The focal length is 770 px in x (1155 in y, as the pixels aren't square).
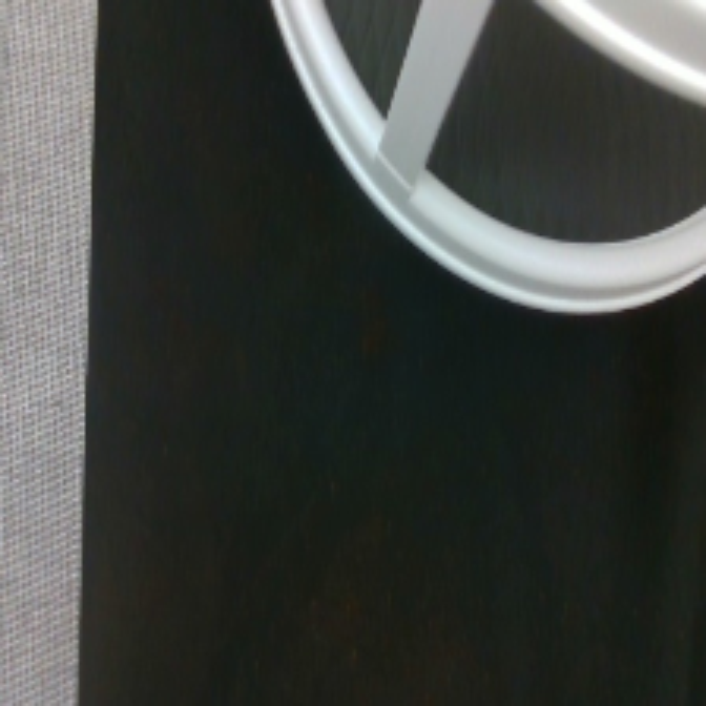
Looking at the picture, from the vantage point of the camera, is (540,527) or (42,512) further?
(540,527)

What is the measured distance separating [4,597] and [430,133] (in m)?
0.211

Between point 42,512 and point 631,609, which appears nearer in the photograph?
point 42,512

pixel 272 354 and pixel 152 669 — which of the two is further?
pixel 272 354

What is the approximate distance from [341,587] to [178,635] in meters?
0.070

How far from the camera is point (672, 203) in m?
0.367

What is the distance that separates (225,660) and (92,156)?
159 mm

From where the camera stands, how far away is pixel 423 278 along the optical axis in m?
0.361

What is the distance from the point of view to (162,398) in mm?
337

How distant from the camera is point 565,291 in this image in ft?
1.163

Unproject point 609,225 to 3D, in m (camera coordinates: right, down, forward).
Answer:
(0.114, -0.040, 0.361)

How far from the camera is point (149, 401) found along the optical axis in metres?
0.336

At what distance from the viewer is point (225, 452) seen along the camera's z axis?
0.337m

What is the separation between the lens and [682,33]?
0.195 m

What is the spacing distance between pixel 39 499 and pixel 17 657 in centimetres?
4.2

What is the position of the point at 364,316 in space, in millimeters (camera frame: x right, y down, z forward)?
(0, -11, 354)

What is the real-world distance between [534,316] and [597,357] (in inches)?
1.29

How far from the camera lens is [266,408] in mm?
342

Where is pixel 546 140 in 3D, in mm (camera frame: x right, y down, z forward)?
(84, -66, 360)

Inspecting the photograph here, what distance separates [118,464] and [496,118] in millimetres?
197

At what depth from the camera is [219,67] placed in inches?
14.18
